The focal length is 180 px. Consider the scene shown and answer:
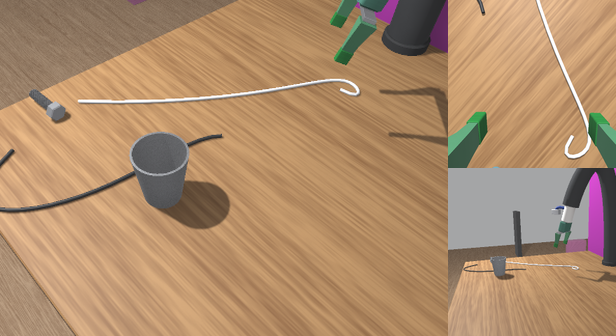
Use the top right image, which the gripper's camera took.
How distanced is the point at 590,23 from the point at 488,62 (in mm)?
174

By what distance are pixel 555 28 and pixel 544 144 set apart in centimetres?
18.6

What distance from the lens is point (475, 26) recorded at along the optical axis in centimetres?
28.8

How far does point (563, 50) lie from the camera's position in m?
0.280

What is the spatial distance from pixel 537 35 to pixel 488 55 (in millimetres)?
86

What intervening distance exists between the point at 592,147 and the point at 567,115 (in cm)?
6.2

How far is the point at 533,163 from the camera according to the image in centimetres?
27.2

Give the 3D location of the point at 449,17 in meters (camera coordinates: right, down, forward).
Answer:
(-0.135, -0.109, 0.291)

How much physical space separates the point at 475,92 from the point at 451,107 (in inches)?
1.73

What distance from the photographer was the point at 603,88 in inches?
10.78

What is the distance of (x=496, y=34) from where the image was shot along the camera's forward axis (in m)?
0.286

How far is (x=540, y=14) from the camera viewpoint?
28.1cm

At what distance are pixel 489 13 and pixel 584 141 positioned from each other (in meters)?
0.255

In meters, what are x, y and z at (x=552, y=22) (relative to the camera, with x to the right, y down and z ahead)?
(0.033, -0.100, 0.283)

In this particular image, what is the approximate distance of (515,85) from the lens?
0.280 metres

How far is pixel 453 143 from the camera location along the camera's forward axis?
98mm

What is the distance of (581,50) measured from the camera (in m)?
0.279

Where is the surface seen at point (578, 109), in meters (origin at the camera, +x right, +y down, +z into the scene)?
(0.073, 0.039, 0.274)
